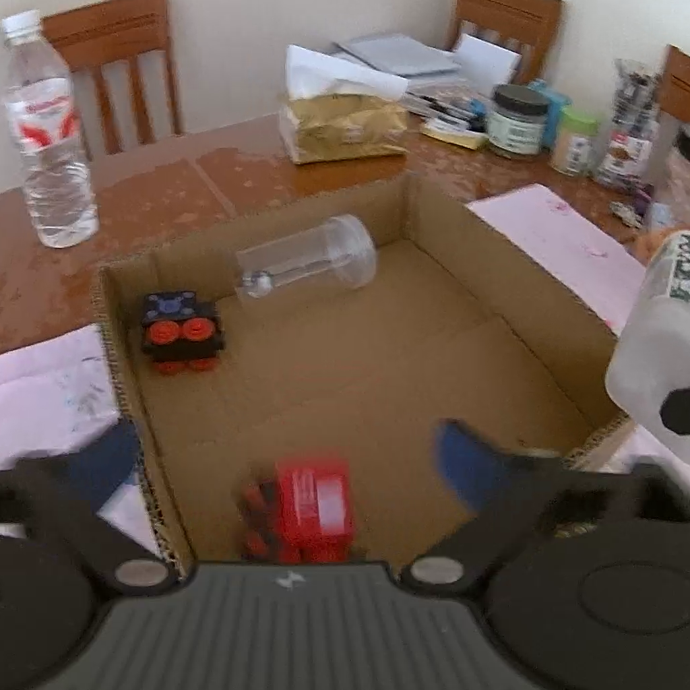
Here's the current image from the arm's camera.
**Question:** Because of the cardboard box at pixel <461, 329>, which side of the frame is the safe lane, right or left?
**Answer:** Left.

**Question:** Of two statements, 'the black-and-red toy car at pixel <180, 325> is left of the centre' and 'the black-and-red toy car at pixel <180, 325> is right of the centre', which is false, the second or the first?
**Answer:** The second.

